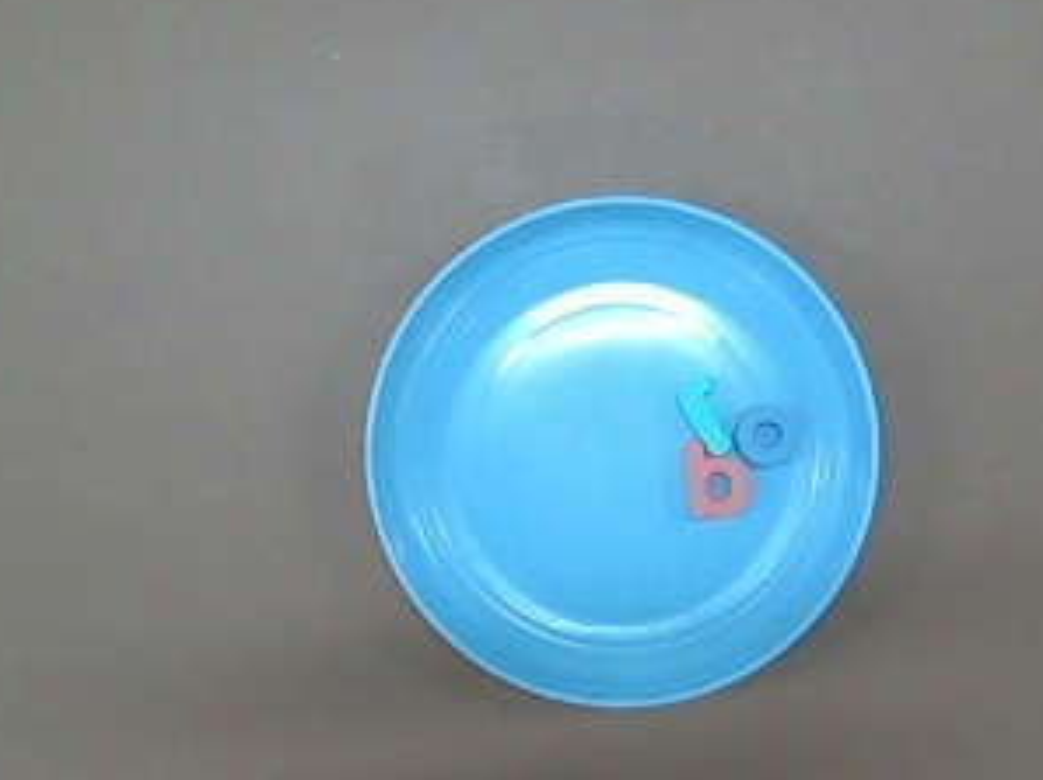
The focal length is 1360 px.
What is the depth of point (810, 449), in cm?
53.4
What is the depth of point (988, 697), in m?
0.56
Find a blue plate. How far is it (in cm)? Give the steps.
Location: (621, 407)
Endpoints: (365, 451), (876, 451)
Size in the image = 876 - 365 = 511 px
Actual size ≈ 19.7 cm
Distance = focal length × actual size / size in the image = 1360 × 19.7 / 511 = 52.4 cm
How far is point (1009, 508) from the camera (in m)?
0.55
